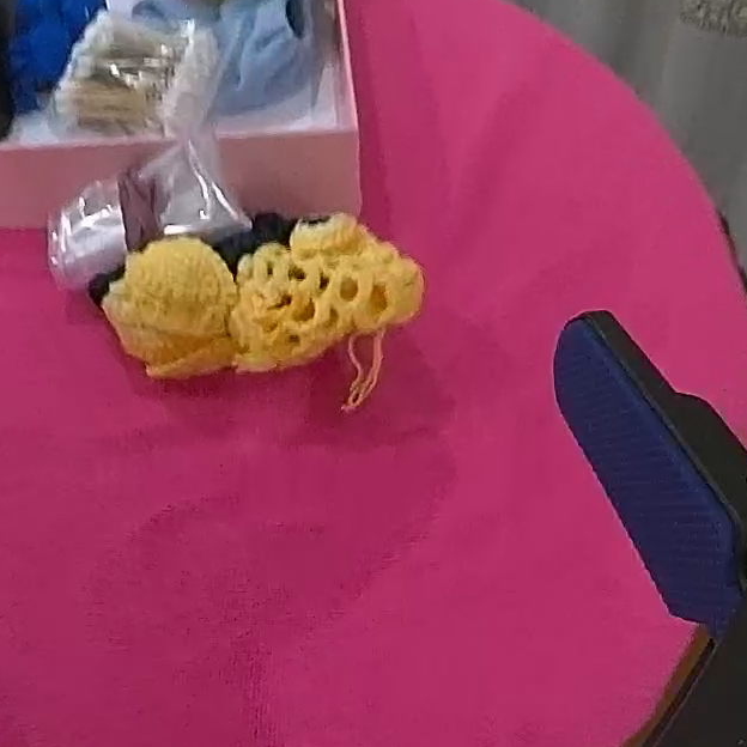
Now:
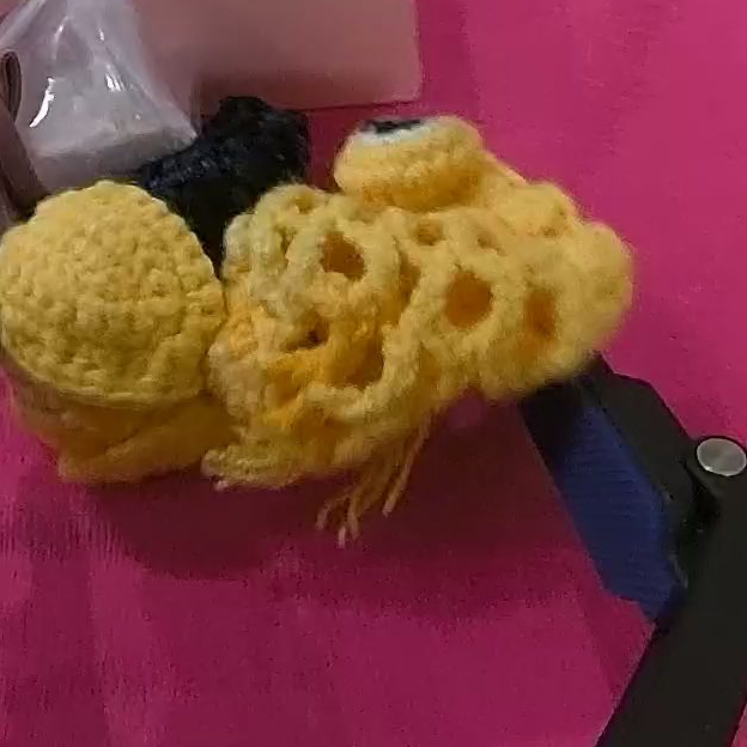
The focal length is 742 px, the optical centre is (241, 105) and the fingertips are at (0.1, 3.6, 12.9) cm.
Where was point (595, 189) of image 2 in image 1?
[454, 274]
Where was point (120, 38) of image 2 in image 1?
[214, 179]
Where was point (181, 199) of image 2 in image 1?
[225, 248]
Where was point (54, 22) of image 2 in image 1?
[178, 167]
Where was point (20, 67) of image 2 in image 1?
[158, 189]
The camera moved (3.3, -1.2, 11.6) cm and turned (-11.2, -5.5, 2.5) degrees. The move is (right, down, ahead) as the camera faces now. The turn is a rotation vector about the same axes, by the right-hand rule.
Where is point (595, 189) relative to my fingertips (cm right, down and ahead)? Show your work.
Match in image 1: (454, 274)
Lens distortion: too large to triangulate
Depth ≈ 12.3 cm
Right of the camera ≈ 6.4 cm
Down from the camera ≈ 1.5 cm
Offset = (right, down, depth) − fingertips = (6.4, 1.5, 12.3) − (0.1, 3.6, 12.9) = (6.3, -2.1, -0.6) cm
Between the fingers? no
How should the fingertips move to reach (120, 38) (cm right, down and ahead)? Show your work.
Match in image 1: (214, 179)
Lens distortion: small
Corrected for the turn = (214, 179) rotated by (11.2, 5.5, -2.5) degrees = (286, 33)
Disparity in x = 286 − 120 = 166 px
Pixels from centre = 286 − 241 = 45 px
Depth = (focal length × move right − pixels from centre × move ahead) / disparity = (742 × 3.3 − 45 × 11.6) / 166 = (2448.6 − 522) / 166 = 1926.6 / 166 = 11.6 cm
Right of the camera = (x − centre x) × depth / focal length = (120 − 241) × 11.6 / 742 = -1.9 cm
Down from the camera = (y − centre y) × depth / focal length = (38 − 105) × 11.6 / 742 = -1.0 cm
Offset = (right, down, depth) − fingertips = (-1.9, -1.0, 11.6) − (0.1, 3.6, 12.9) = (-2.0, -4.6, -1.3) cm
Between the fingers? no
